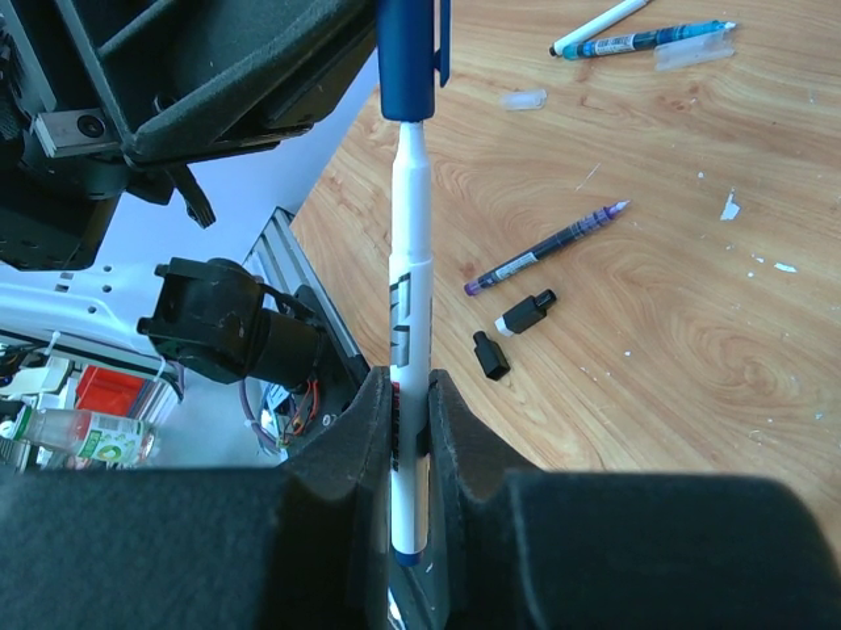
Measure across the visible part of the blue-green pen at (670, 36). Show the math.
Physical size: about 11.8 cm
Endpoints: (562, 55), (736, 25)
Size in pixels = sqrt((736 - 562)^2 + (55 - 25)^2) = 177 px
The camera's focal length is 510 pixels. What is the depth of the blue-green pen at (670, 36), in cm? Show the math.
Distance = focal length * physical size / size in pixels = 510 * 11.8 / 177 = 34.0 cm
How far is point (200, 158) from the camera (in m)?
0.149
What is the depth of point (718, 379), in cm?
22.8
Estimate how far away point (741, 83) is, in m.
0.269
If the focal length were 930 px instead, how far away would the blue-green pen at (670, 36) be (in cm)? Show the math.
Distance = focal length * physical size / size in pixels = 930 * 11.8 / 177 = 62.0 cm
